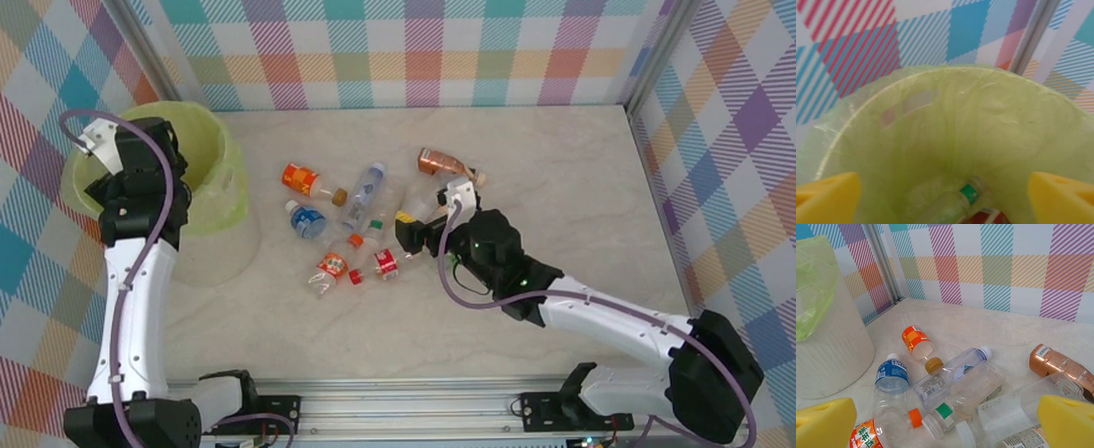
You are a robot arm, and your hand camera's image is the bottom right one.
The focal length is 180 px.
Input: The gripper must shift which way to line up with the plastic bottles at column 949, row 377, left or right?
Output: The answer is right.
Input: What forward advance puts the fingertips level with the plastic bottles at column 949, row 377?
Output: 21.2 cm in the pointing direction.
